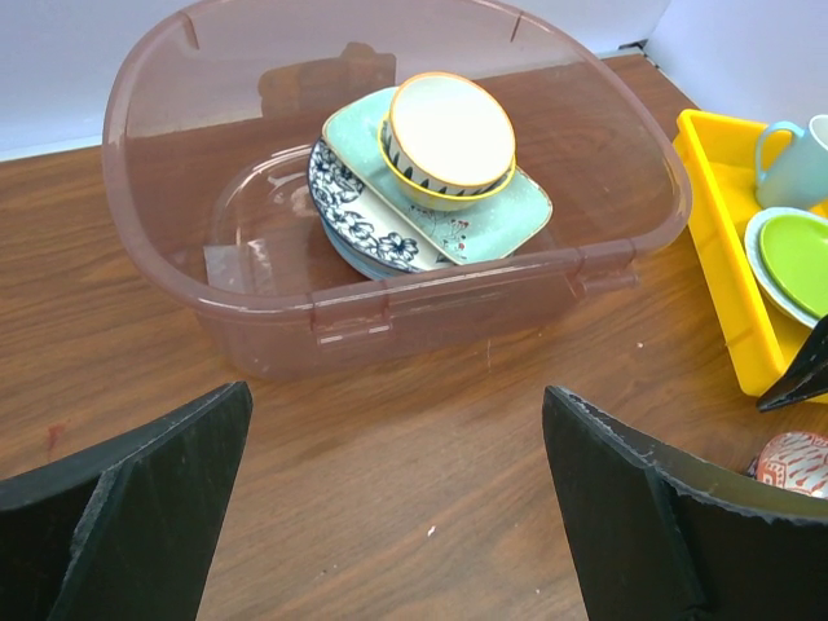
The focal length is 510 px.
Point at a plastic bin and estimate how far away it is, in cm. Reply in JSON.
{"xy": [225, 93], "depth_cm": 44.9}
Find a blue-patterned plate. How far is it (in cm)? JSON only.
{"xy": [369, 227], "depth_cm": 45.6}
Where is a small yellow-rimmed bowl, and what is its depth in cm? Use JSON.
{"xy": [423, 197], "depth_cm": 41.9}
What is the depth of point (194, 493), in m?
0.111
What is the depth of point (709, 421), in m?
0.468
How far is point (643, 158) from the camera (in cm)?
42.0
